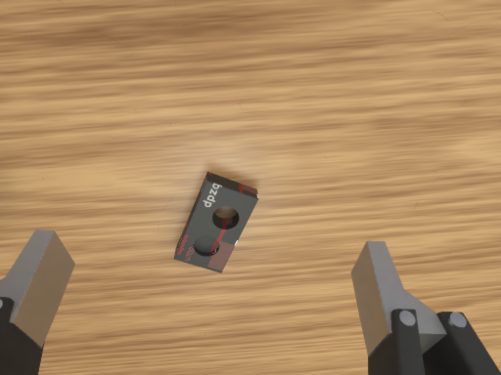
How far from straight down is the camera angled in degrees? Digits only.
27

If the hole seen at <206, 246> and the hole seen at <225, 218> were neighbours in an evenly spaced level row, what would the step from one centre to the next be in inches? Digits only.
1

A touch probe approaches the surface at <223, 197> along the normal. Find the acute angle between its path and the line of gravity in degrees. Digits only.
0

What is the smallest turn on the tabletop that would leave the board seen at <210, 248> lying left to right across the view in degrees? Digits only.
67

